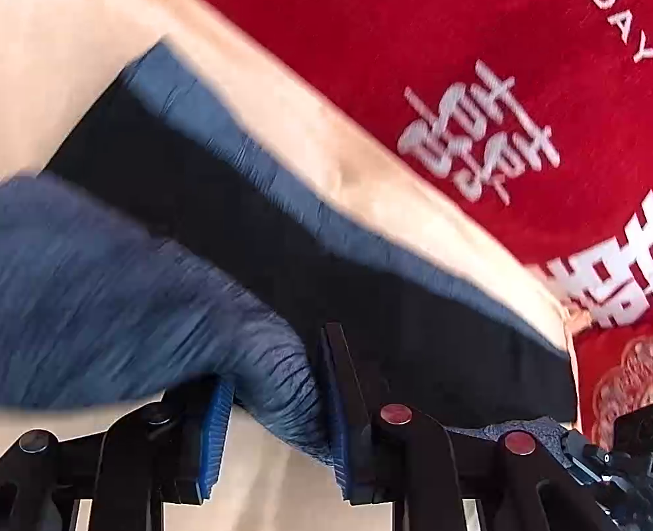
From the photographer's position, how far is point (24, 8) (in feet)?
0.745

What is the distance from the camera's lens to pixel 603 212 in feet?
1.504

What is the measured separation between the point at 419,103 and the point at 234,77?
193mm

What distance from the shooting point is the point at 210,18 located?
0.331 meters

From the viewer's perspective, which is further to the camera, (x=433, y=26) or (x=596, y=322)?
(x=596, y=322)

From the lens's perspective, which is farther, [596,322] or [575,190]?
[596,322]

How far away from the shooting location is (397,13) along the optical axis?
318mm

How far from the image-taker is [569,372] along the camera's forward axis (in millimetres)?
636

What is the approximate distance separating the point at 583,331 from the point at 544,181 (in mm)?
440

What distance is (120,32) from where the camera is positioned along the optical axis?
0.939 ft

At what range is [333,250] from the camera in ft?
1.217

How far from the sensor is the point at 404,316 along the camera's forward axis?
0.404m

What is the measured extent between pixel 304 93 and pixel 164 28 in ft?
0.527

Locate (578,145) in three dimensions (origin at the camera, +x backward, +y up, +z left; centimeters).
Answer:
(-39.2, 12.7, -29.8)

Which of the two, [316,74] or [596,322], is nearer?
[316,74]

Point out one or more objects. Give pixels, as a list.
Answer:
- matching red cushion [652, 394]

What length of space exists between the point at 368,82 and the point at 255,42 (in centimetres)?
12.3

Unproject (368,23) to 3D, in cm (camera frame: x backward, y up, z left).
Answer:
(-32.8, 22.1, -4.5)
